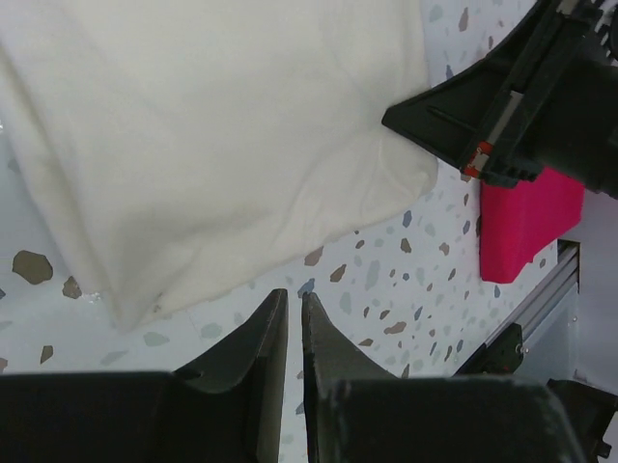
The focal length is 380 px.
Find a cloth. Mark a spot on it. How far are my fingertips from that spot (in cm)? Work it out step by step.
Where the fingertips would meet: at (294, 296), depth ≈ 14.8 cm
Cloth: at (198, 140), depth ≈ 22.0 cm
Forward = object depth - fingertip depth = 22.0 - 14.8 = 7.2 cm
Right of the fingertips ≈ -6.0 cm
Down from the fingertips ≈ -8.0 cm
Distance = sqrt(forward^2 + right^2 + down^2) = sqrt(7.2^2 + (-6.0)^2 + (-8.0)^2) = 12.3 cm
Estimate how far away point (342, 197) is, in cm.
29.2
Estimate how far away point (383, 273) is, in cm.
34.4
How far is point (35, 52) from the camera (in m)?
0.17
